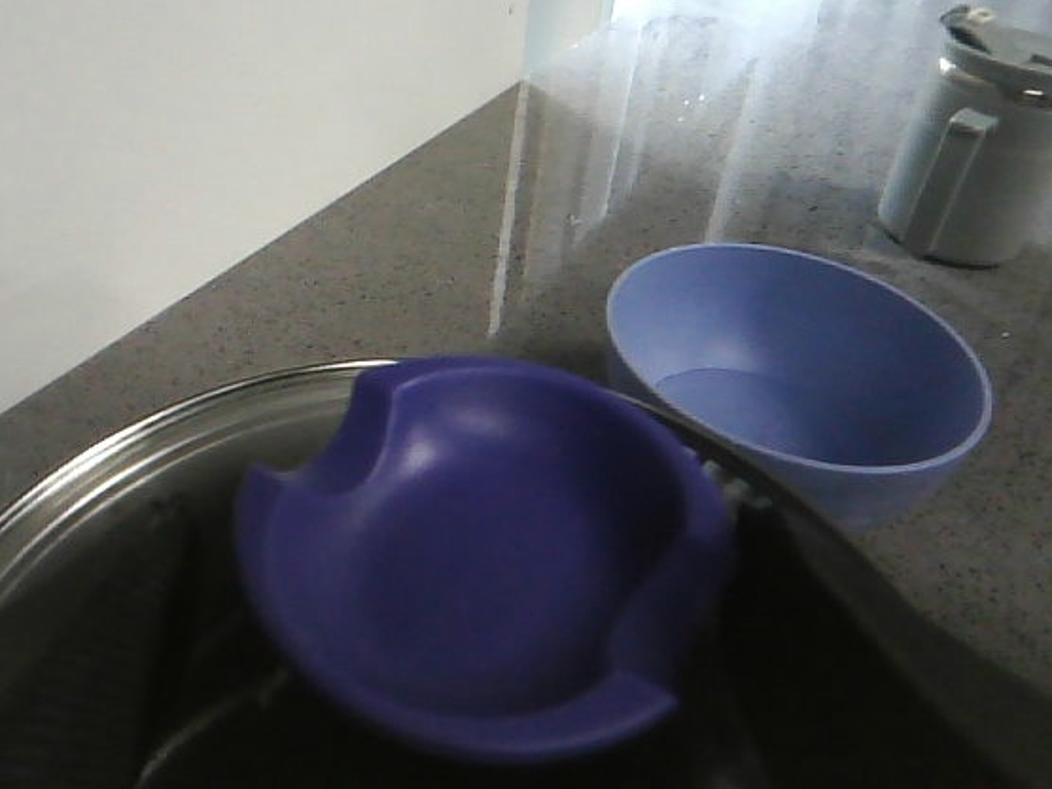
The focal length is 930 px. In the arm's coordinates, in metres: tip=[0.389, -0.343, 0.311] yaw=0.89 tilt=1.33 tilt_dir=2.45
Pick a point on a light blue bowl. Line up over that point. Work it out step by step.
Light blue bowl: at (833, 381)
Where the gripper would land: (464, 594)
Error right in the image: about 0.183 m
Error up in the image: about 0.259 m
Image right, in the arm's axes = (cos(yaw), sin(yaw)) = (cos(0.89), sin(0.89)) = (0.629, 0.777)
Image up, in the arm's axes = (-sin(yaw), cos(yaw)) = (-0.777, 0.629)
Move = error right * image right + error up * image up = 0.183 * (0.629, 0.777) + 0.259 * (-0.777, 0.629) = (-0.086, 0.305) m
New position = tip + move = (0.389, -0.343) + (-0.086, 0.305) = (0.303, -0.038) m
Length of the move = sqrt((-0.086)^2 + 0.305^2) = 0.317 m
Lined up already (within 0.02 m)? 0.317 >= 0.02, so no
